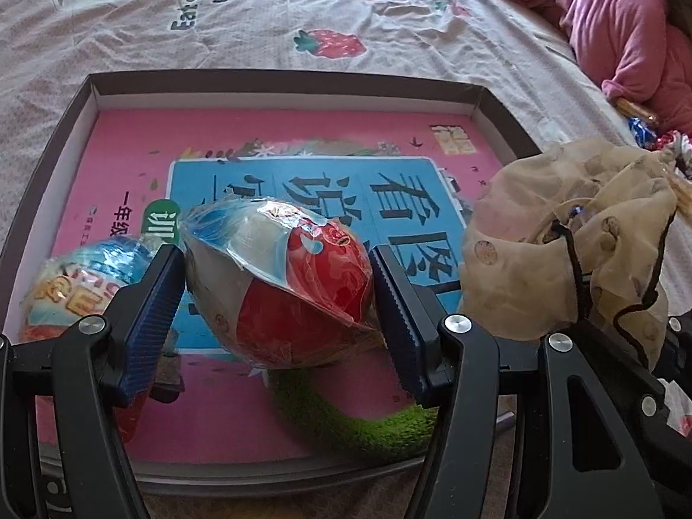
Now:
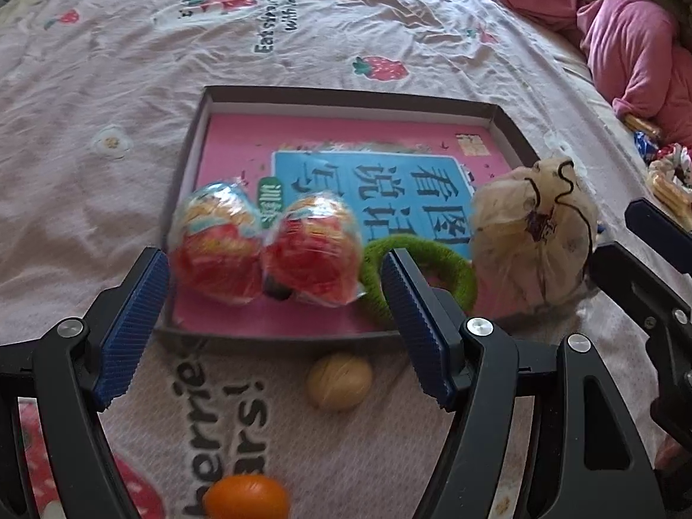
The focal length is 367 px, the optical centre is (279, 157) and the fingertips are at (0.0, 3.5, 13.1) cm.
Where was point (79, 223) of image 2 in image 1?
out of view
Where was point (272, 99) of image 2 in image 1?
[181, 87]
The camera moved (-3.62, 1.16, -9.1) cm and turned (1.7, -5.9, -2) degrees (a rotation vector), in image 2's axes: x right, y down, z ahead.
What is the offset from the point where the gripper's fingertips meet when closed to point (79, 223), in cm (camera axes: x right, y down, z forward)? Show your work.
Same point in image 1: out of view, so can't triangulate
Depth by eye ~ 23.3 cm
Right of the camera ~ -14.4 cm
Down from the camera ~ 4.7 cm
From the fingertips = (right, down, depth) - fingertips = (-14.4, 4.7, 23.3) - (0.0, 3.5, 13.1) = (-14.4, 1.2, 10.2) cm
Between the fingers? no
